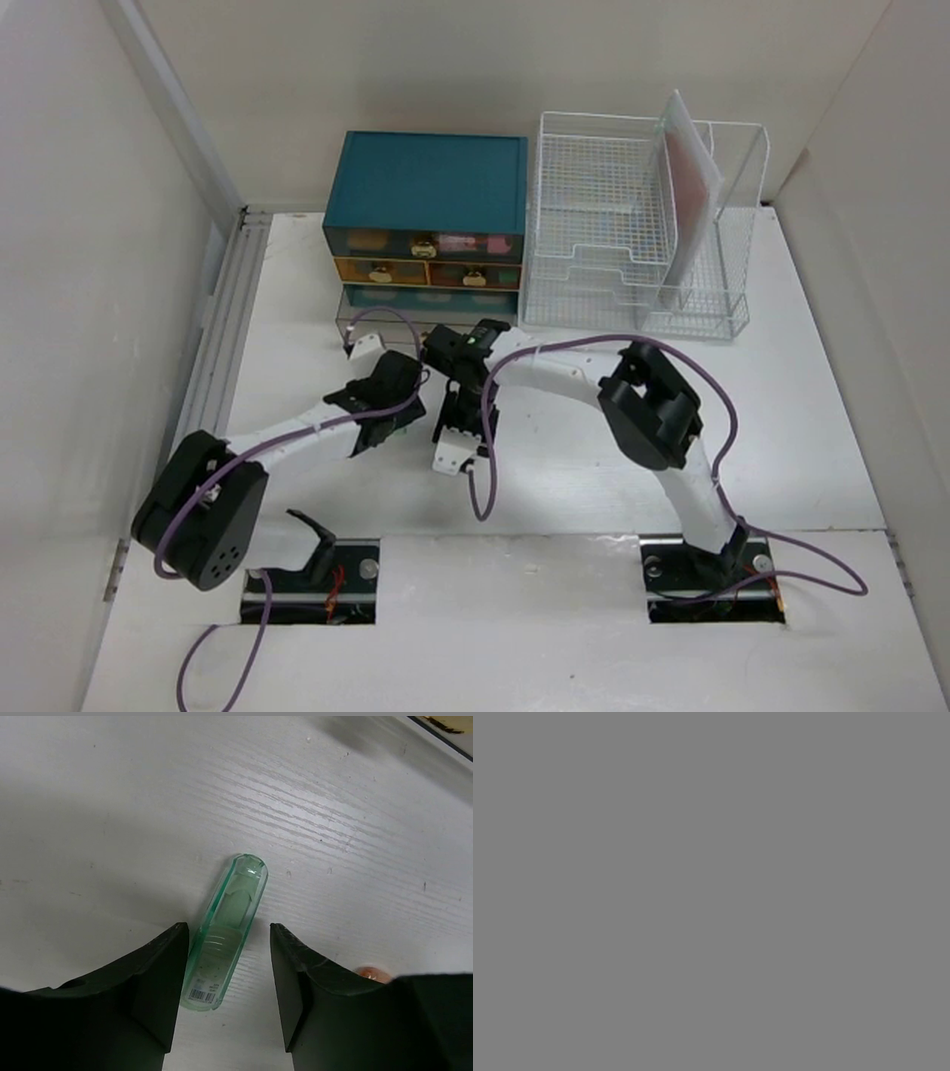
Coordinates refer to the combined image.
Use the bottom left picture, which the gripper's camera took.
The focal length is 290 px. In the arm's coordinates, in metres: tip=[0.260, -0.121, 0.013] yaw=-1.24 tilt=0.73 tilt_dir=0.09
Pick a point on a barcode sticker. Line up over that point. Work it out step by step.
Barcode sticker: at (200, 994)
Going straight down, the gripper lands at: (227, 929)
Offset right in the image: about -0.015 m
Offset up in the image: about -0.036 m
Image right, in the arm's axes = (cos(yaw), sin(yaw)) = (cos(-1.24), sin(-1.24)) = (0.325, -0.946)
Image up, in the arm's axes = (-sin(yaw), cos(yaw)) = (0.946, 0.325)
Move = offset right * image right + offset up * image up = -0.015 * (0.325, -0.946) + (-0.036) * (0.946, 0.325) = (-0.039, 0.002) m
Goal = tip + move = (0.260, -0.121) + (-0.039, 0.002) = (0.221, -0.119) m
Length of the move = sqrt((-0.039)^2 + 0.002^2) = 0.039 m
Lined up before the move (within 0.02 m)? 0.039 >= 0.02, so no
